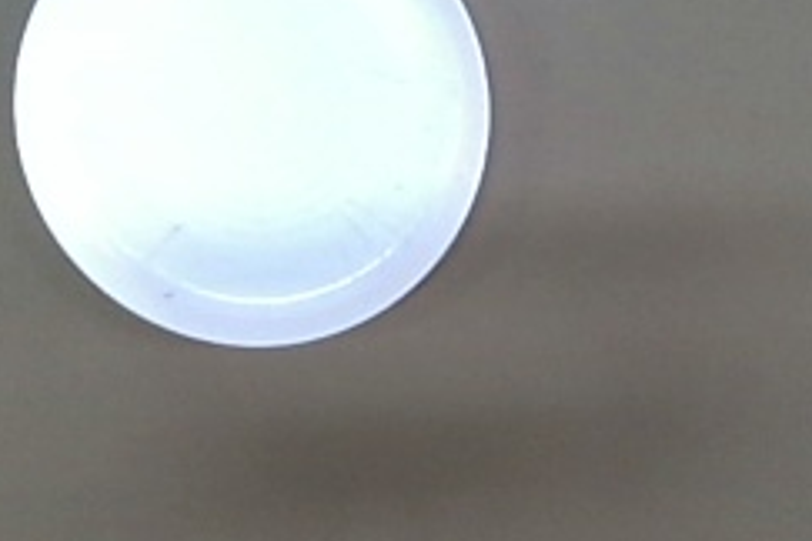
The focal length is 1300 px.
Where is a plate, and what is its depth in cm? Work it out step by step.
Location: (252, 105)
Endpoints: (15, 108), (489, 108)
Span in the image = 489 − 15 = 474 px
Physical span ≈ 18.5 cm
Depth = focal length × physical span ÷ span in the image = 1300 × 18.5 ÷ 474 = 50.7 cm
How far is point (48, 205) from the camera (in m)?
0.51
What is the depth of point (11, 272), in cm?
53.3
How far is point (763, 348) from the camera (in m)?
0.55
